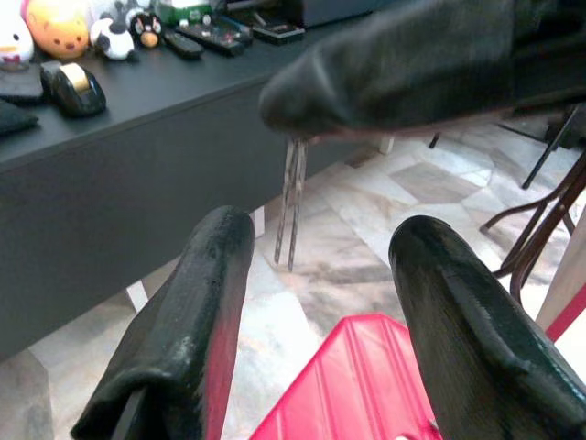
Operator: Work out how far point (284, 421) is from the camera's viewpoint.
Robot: 39.3 centimeters.
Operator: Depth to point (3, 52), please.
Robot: 67.3 centimeters.
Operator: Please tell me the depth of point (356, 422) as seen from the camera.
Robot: 39.4 centimeters.
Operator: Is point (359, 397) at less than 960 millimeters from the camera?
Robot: Yes.
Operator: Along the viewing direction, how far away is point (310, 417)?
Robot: Depth: 39.6 centimeters.
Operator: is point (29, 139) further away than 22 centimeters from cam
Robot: Yes.
